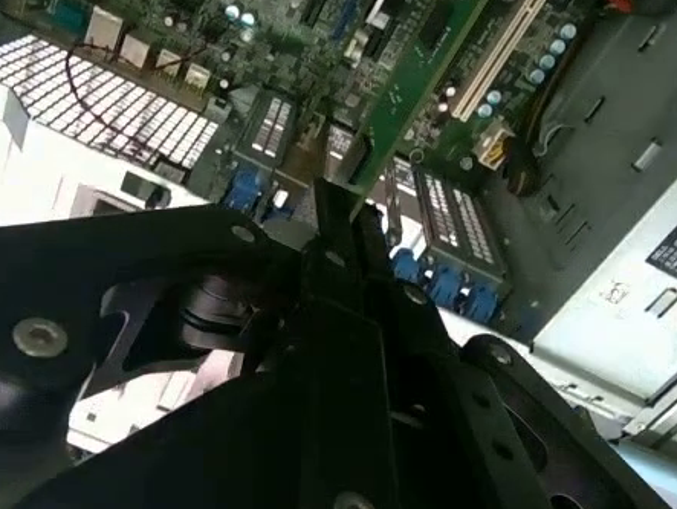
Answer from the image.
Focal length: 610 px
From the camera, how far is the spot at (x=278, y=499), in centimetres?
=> 6.9
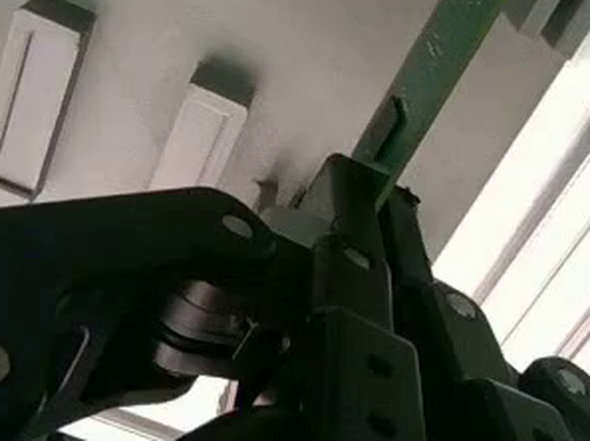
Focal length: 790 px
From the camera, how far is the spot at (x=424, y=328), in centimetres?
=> 11.9
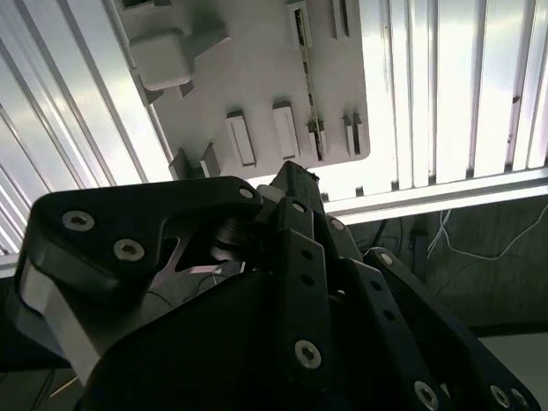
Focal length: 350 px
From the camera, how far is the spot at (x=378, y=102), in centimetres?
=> 34.3
